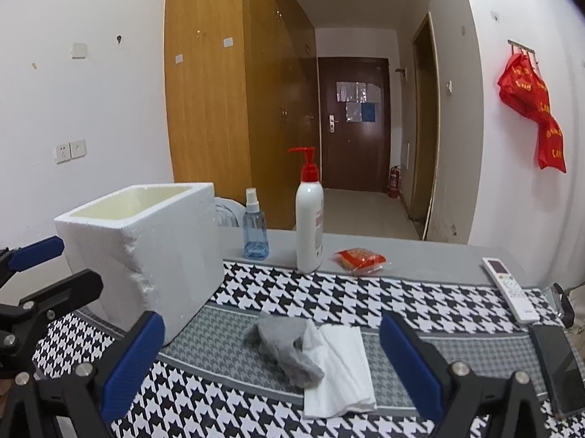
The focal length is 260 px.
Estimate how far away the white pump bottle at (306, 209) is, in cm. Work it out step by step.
True size ≈ 4.4 cm
Edges: (295, 210), (323, 209)
Size in the image = √((323 − 295)² + (210 − 209)²) = 28 px
Depth = focal length × true size ÷ size in the image = 260 × 4.4 ÷ 28 = 40.9 cm
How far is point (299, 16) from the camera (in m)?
2.091
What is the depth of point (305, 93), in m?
2.583
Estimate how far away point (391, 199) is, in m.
3.258
